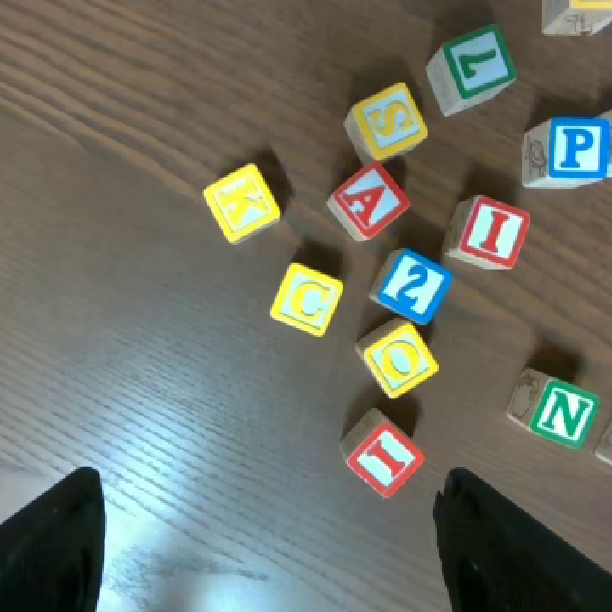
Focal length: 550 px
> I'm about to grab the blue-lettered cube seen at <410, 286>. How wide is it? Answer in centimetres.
3.4 centimeters.
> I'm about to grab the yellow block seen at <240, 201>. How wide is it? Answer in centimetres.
3.0 centimeters.
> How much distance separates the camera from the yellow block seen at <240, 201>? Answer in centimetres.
27.5 centimeters.
